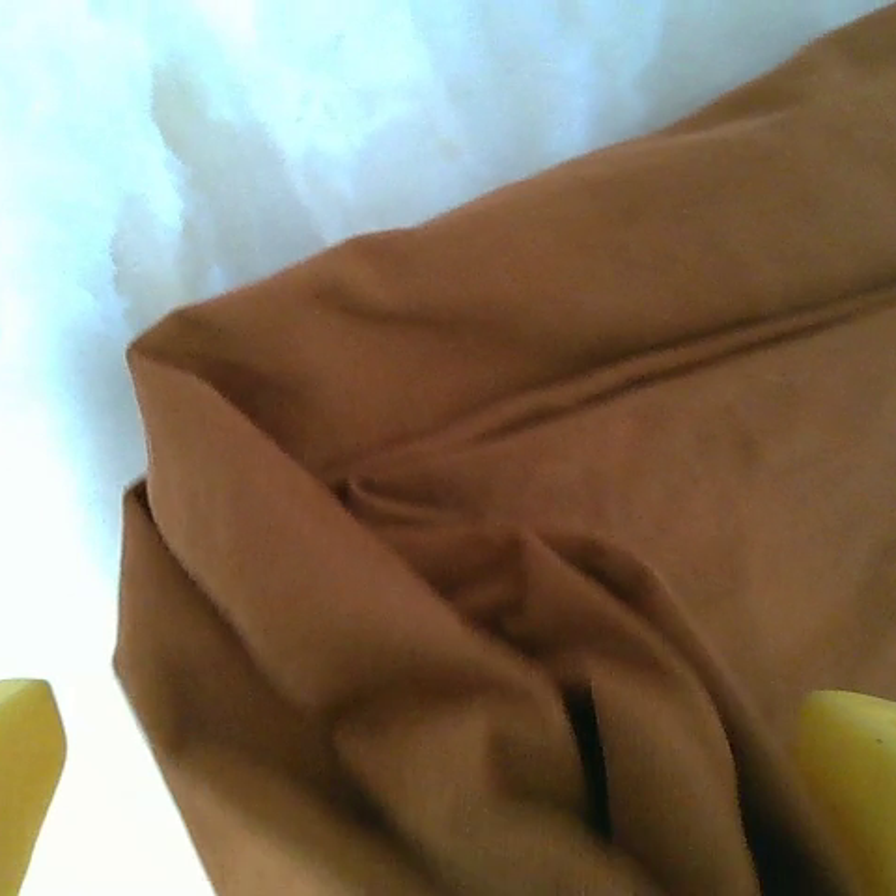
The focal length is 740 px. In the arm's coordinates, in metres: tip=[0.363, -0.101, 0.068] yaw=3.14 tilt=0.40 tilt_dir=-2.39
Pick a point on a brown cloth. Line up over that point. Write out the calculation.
Brown cloth: at (566, 475)
Going straight down, the gripper lands at: (393, 661)
Gap right in the image ≈ 0.045 m
Gap up in the image ≈ 0.019 m
Image right, in the arm's axes = (cos(yaw), sin(yaw)) = (cos(3.14), sin(3.14)) = (-1.000, 0.002)
Image up, in the arm's axes = (-sin(yaw), cos(yaw)) = (-0.002, -1.000)
Move = gap right · image right + gap up · image up = 0.045 · (-1.000, 0.002) + 0.019 · (-0.002, -1.000) = (-0.045, -0.019) m
New position = tip + move = (0.363, -0.101) + (-0.045, -0.019) = (0.318, -0.120) m
Length of the move = √((-0.045)² + (-0.019)²) = 0.049 m
Lined up before the move (within 0.02 m)? 0.049 ≥ 0.02, so no
